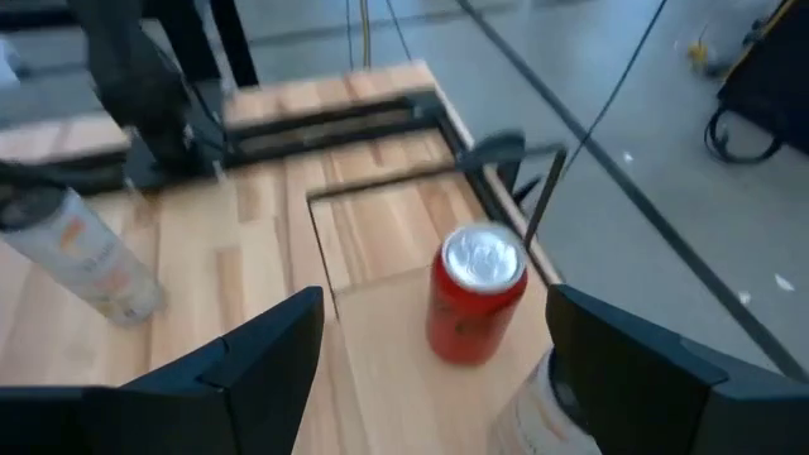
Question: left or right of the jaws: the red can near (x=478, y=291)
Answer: Right

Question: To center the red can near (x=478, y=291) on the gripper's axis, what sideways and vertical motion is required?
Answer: Right: 3.8 centimetres and down: 7.3 centimetres

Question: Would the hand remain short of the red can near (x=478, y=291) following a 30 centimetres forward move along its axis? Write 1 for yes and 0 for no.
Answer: 0

